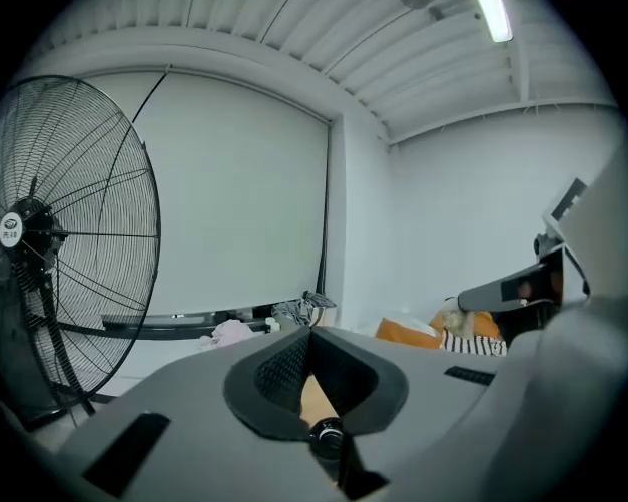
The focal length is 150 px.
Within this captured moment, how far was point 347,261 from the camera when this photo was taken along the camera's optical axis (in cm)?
113.7

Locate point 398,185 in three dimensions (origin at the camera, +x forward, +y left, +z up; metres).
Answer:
(1.611, -1.010, 0.786)

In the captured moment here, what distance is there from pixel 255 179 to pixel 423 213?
5.326 feet

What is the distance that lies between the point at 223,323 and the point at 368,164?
5.893 ft

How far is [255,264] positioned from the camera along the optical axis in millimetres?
946

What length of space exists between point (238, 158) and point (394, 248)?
5.531ft

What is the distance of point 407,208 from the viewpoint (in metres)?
1.539

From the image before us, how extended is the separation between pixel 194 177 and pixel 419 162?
2.091m

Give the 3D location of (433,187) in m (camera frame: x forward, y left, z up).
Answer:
(1.299, -1.257, 0.671)

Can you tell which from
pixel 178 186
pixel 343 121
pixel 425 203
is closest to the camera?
pixel 178 186

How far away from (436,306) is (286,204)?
169.8 centimetres

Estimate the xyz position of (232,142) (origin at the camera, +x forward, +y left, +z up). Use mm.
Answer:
(802, 529, 716)

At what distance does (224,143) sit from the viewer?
0.772 meters

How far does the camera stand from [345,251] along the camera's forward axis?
113.1 cm

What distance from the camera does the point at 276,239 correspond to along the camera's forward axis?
103.6 cm

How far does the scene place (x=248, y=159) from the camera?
88.0 cm

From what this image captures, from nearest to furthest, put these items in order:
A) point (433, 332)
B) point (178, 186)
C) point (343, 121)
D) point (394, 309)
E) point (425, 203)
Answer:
point (178, 186)
point (433, 332)
point (343, 121)
point (425, 203)
point (394, 309)

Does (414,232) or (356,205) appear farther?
(414,232)

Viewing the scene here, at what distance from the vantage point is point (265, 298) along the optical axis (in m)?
0.991

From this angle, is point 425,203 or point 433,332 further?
point 425,203

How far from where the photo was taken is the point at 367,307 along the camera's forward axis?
1.297 meters

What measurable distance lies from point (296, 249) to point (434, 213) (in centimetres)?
142.9
